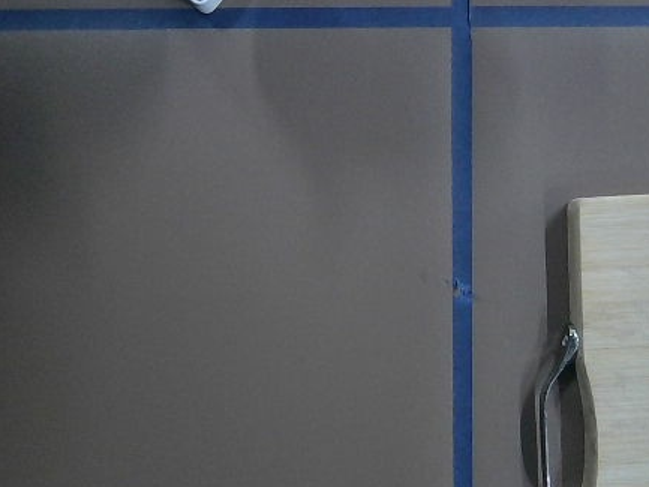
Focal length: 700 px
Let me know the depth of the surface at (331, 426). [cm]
34.8 centimeters
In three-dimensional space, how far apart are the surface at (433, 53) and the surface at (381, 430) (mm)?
190 millimeters
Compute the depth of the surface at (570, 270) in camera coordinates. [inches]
13.2 inches
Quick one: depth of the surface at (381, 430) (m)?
0.346 meters
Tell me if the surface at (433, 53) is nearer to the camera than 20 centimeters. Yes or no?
No
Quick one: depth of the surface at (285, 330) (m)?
0.350 meters
